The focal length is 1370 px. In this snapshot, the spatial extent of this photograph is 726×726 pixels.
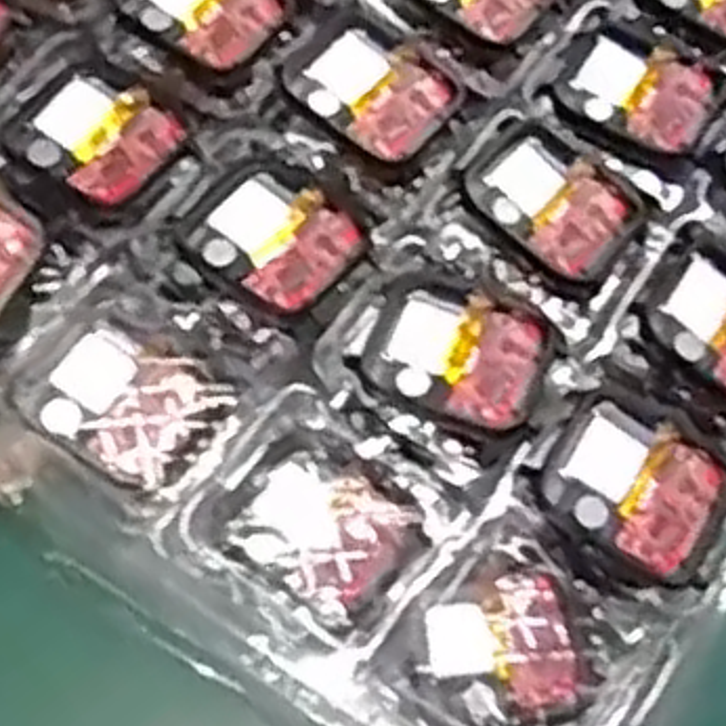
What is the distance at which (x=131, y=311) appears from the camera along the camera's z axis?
0.348m

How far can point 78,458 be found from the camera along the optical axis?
0.327m

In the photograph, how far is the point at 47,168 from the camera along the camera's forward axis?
0.349m

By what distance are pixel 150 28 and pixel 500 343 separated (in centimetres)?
13.0

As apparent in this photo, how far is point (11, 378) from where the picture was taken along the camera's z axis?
33.8 cm

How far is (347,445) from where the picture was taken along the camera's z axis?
0.336 meters

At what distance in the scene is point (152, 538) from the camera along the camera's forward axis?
327 millimetres

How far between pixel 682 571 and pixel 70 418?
0.150 m

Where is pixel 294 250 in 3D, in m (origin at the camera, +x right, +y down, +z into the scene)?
(-0.017, -0.028, 0.342)

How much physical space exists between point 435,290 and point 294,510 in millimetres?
64

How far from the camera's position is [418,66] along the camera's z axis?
0.368 m

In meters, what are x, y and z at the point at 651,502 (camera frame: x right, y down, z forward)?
(0.068, 0.033, 0.323)

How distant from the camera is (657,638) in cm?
31.8

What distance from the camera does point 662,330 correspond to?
339mm

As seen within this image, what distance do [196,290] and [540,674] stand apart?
125mm

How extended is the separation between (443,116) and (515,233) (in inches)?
1.67

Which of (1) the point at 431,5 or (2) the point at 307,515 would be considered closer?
(2) the point at 307,515

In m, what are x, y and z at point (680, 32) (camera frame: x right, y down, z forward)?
(0.092, -0.095, 0.387)

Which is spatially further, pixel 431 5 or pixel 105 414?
pixel 431 5

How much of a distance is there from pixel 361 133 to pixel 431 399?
77 millimetres
